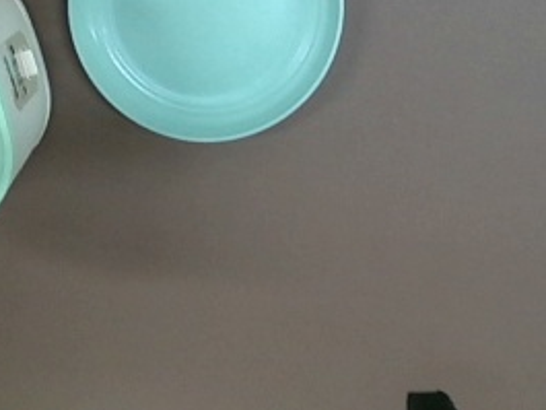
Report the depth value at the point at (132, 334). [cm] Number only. 68.7
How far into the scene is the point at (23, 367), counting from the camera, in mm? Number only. 695
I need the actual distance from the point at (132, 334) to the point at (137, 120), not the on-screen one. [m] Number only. 0.199
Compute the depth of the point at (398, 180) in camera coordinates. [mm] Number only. 644
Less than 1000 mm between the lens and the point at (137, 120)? Yes.
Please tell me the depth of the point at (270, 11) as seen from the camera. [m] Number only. 0.583
